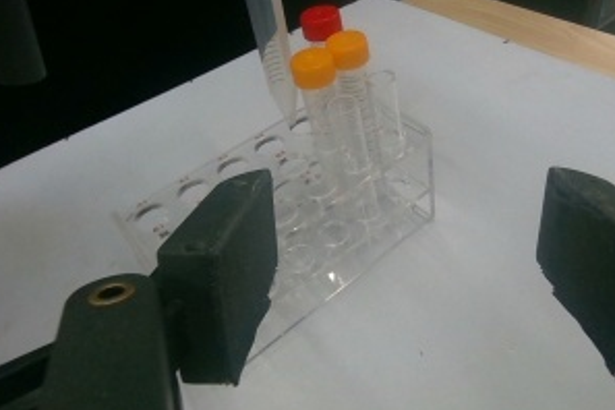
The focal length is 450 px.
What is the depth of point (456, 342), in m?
0.23
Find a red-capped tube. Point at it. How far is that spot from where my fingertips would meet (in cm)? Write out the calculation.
Where the fingertips would meet: at (412, 231), depth ≈ 11.2 cm
Red-capped tube: at (321, 21), depth ≈ 22.6 cm
Ahead = object depth − fingertip depth = 22.6 − 11.2 = 11.4 cm
Right of the fingertips ≈ -3.6 cm
Down from the fingertips ≈ -9.8 cm
Straight-line distance = √(ahead² + right² + down²) = √(11.4² + (-3.6)² + (-9.8)²) = 15.5 cm
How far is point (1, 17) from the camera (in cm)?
19.8
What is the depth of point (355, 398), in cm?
22.0
